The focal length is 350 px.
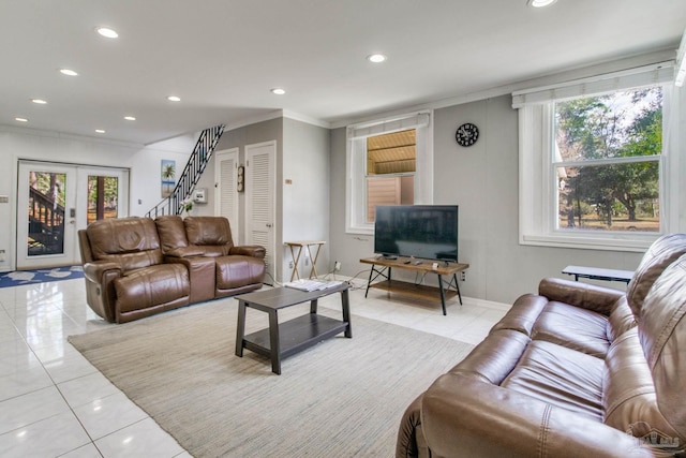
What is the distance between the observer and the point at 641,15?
2.50 m

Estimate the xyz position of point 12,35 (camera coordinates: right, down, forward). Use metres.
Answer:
(-2.65, -1.55, 2.82)

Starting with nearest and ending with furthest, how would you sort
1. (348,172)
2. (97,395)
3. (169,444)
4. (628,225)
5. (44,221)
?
(169,444), (97,395), (628,225), (348,172), (44,221)

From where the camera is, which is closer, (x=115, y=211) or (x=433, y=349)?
(x=433, y=349)

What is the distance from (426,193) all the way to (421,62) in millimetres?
1686

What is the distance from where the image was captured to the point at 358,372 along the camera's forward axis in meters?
2.42

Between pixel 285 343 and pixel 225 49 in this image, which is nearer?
pixel 285 343

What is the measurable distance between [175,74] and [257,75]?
839mm

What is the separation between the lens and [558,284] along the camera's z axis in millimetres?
2531

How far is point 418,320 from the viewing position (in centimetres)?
361

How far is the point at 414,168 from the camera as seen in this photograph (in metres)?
4.78

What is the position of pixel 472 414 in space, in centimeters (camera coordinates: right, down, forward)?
(36, 52, 99)

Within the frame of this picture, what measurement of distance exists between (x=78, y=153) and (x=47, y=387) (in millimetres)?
5985

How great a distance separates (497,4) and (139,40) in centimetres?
275

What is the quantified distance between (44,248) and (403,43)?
23.7 feet

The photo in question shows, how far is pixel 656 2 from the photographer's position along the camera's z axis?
92.4 inches

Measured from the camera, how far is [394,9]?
7.97 ft

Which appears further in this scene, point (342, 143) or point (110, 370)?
point (342, 143)

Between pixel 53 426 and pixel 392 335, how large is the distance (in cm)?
236

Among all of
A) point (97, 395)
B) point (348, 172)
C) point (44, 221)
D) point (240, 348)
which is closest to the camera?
point (97, 395)

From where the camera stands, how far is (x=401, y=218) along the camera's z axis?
439 centimetres

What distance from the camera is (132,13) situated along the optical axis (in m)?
2.49

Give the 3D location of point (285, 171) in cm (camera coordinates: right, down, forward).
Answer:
(-81, -82, 498)
